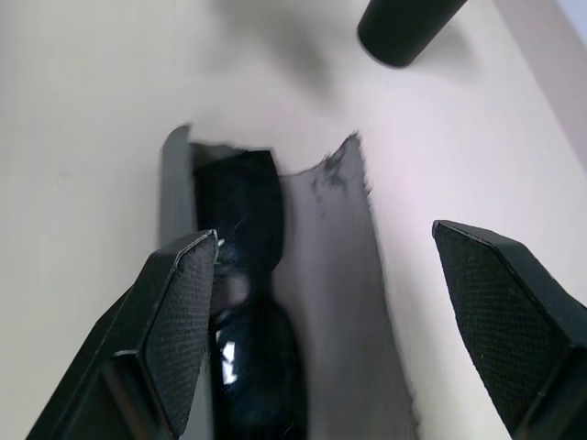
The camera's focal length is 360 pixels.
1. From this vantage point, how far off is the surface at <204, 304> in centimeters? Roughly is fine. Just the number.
9
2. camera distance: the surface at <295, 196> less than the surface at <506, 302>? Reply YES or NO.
NO
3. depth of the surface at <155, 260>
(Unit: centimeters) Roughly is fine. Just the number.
7
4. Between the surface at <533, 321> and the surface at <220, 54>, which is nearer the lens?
surface at <533, 321>
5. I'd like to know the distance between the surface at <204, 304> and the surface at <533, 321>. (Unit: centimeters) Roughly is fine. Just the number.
7
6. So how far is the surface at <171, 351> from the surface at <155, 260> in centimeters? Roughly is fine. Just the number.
2
